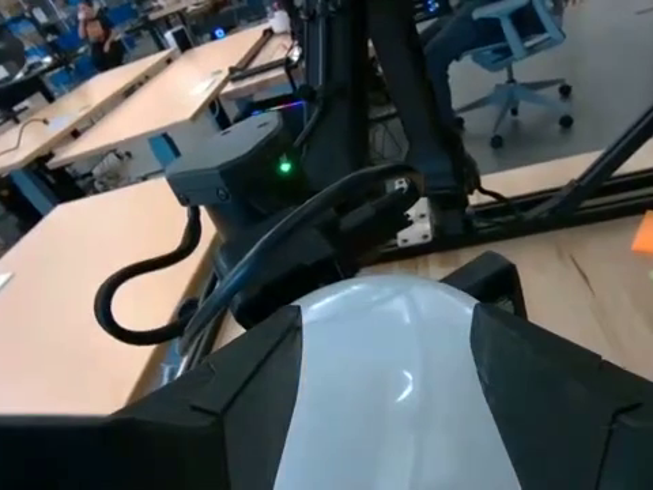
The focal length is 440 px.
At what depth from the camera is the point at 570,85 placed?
7.467 feet

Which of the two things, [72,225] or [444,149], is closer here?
[444,149]

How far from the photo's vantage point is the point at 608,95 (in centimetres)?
209.5

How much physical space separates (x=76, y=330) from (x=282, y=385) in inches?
31.35

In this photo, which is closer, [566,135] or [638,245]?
[638,245]

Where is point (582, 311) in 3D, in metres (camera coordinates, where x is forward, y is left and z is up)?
(0.433, -0.263, -0.068)

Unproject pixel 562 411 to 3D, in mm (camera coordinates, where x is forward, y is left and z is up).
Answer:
(67, -37, -26)

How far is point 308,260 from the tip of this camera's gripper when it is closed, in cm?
9.2

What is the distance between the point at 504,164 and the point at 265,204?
6.586 feet

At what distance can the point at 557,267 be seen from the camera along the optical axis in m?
0.481

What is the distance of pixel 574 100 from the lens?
217.3cm

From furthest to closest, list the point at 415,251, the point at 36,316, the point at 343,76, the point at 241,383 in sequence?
the point at 36,316 > the point at 415,251 > the point at 343,76 > the point at 241,383

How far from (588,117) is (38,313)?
227.0cm

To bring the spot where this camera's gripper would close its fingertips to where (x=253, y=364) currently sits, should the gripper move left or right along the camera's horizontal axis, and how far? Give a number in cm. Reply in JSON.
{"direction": "left", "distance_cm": 2.9}

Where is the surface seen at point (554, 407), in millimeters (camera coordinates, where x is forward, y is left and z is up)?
(69, -37, -27)

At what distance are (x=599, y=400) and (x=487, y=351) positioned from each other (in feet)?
0.115

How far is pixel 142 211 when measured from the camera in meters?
1.011

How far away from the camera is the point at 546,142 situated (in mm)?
2009

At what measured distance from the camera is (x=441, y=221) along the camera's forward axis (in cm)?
52.7

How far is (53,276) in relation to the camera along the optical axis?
0.931 m

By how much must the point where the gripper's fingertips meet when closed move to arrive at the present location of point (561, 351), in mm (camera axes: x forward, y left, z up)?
(-33, -25, 1)

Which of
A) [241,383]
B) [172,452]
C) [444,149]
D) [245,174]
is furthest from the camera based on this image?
[444,149]

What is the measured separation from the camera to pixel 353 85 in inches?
11.70

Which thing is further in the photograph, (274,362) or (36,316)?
(36,316)

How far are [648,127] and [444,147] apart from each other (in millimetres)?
217

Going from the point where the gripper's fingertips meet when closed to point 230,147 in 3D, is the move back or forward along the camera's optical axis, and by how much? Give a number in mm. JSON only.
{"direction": "forward", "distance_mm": 116}

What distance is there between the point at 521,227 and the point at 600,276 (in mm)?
105
